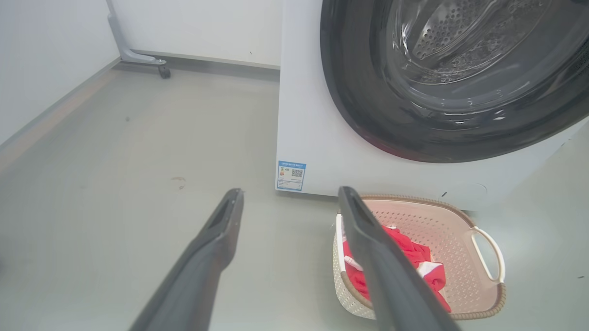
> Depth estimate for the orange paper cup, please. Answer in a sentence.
This photo doesn't show any orange paper cup.
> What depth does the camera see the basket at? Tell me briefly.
Roughly 528 mm from the viewpoint.
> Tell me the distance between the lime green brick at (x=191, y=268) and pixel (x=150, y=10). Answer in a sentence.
No lime green brick in view, so I can't say.
